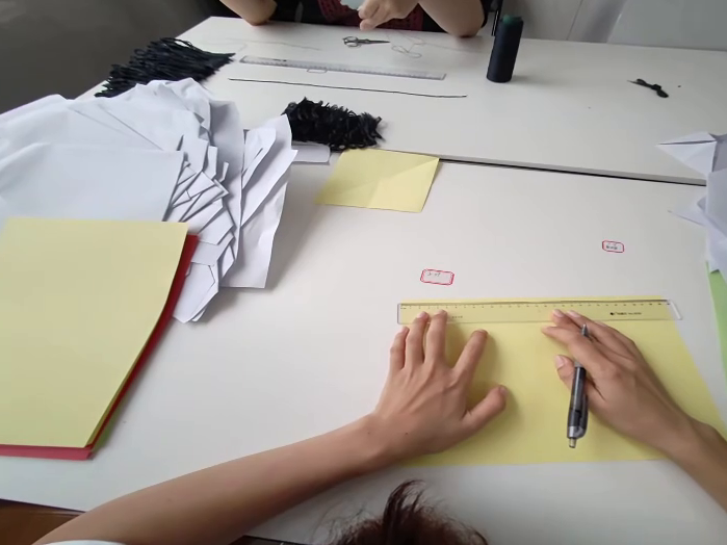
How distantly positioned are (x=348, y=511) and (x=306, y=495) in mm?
34

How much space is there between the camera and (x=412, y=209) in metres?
0.457

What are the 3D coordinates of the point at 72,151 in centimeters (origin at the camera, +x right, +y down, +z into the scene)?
(-34.3, -18.9, 51.3)

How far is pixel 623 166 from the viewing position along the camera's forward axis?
0.440 metres

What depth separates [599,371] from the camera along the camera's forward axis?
0.235 m

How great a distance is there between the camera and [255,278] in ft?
1.330

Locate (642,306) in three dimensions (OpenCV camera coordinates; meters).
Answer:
(0.313, 0.048, 0.312)

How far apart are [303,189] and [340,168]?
2.81 inches

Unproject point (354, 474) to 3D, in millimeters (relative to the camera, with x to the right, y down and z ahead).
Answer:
(-7, 199, 228)

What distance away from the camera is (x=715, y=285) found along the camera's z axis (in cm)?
31.2

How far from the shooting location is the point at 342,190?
1.651 ft

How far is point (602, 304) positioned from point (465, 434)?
9.47 inches

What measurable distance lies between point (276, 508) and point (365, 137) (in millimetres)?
593

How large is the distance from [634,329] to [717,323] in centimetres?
10.2

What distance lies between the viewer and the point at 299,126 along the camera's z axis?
21.60 inches

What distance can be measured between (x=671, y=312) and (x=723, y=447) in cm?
17.9

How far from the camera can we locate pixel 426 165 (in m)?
0.508

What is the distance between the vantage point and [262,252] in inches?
16.51
